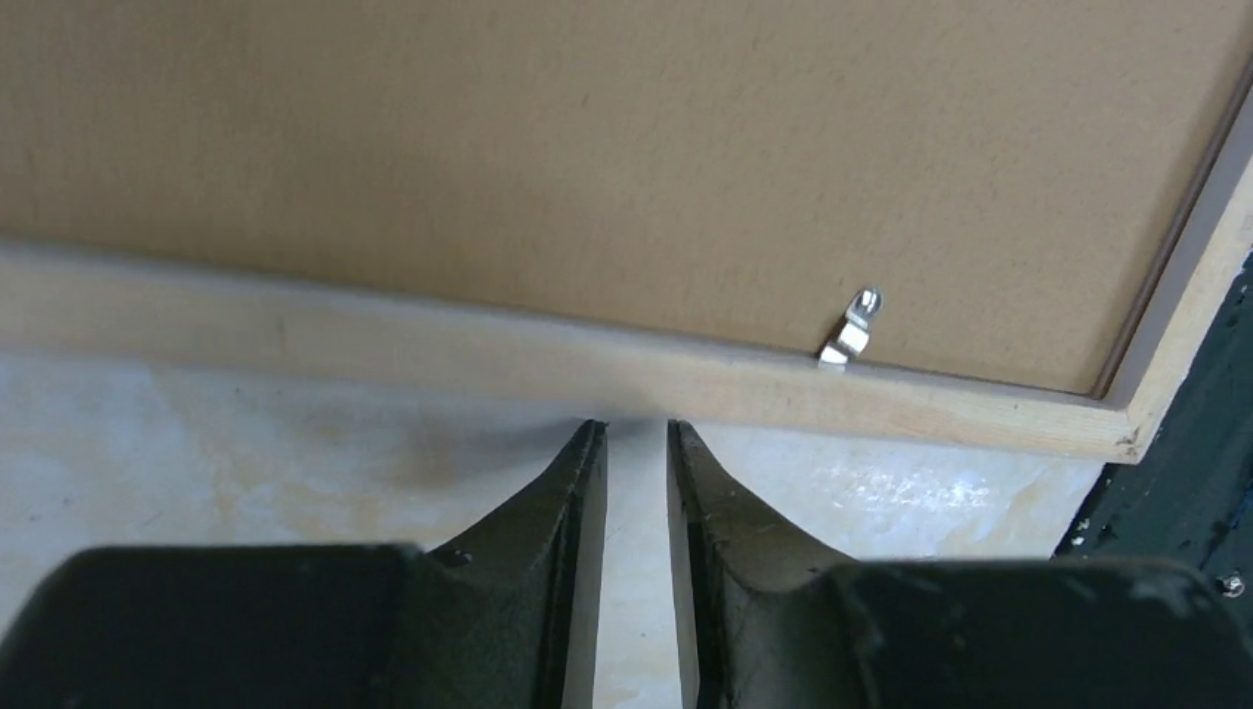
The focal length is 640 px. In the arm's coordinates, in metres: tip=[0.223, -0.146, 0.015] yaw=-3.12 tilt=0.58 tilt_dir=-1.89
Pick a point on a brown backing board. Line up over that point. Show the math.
Brown backing board: at (664, 166)
Spot straight below the gripper: (635, 433)
Gap right in the image ≈ 0.006 m
Gap up in the image ≈ 0.061 m
Image right, in the arm's axes = (cos(yaw), sin(yaw)) = (cos(-3.12), sin(-3.12)) = (-1.000, -0.022)
Image up, in the arm's axes = (-sin(yaw), cos(yaw)) = (0.022, -1.000)
Move = gap right × image right + gap up × image up = 0.006 × (-1.000, -0.022) + 0.061 × (0.022, -1.000) = (-0.005, -0.061) m
Target = tip + move = (0.223, -0.146) + (-0.005, -0.061) = (0.218, -0.207) m
Distance to move = √((-0.005)² + (-0.061)²) = 0.061 m
Already lined up (within 0.02 m)? 0.061 ≥ 0.02, so no
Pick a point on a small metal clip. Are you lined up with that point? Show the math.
Small metal clip: at (850, 338)
Spot straight below the gripper: (635, 433)
Gap right in the image ≈ 0.054 m
Gap up in the image ≈ 0.021 m
Image right, in the arm's axes = (cos(yaw), sin(yaw)) = (cos(-3.12), sin(-3.12)) = (-1.000, -0.022)
Image up, in the arm's axes = (-sin(yaw), cos(yaw)) = (0.022, -1.000)
Move = gap right × image right + gap up × image up = 0.054 × (-1.000, -0.022) + 0.021 × (0.022, -1.000) = (-0.054, -0.022) m
Target = tip + move = (0.223, -0.146) + (-0.054, -0.022) = (0.169, -0.168) m
Distance to move = √((-0.054)² + (-0.022)²) = 0.058 m
Lined up (within 0.02 m)? 0.058 ≥ 0.02, so no
